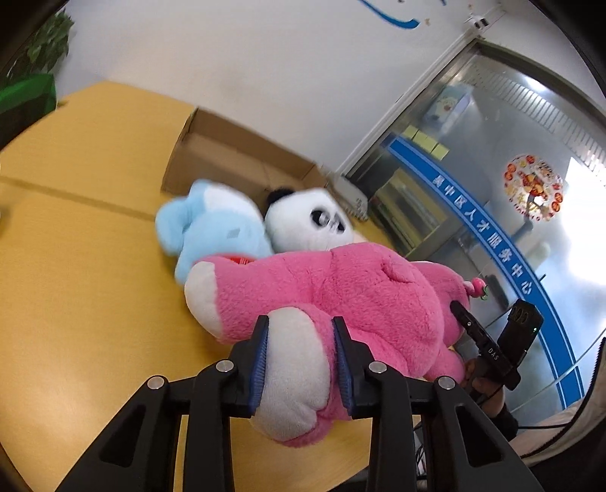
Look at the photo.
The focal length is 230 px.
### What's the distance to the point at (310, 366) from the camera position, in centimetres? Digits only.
10.2

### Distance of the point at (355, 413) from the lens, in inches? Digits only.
2.6

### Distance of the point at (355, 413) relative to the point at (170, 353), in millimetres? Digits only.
209

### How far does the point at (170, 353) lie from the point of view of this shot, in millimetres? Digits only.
201

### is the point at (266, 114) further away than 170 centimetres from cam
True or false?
False

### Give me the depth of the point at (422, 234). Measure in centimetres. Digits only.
99.7

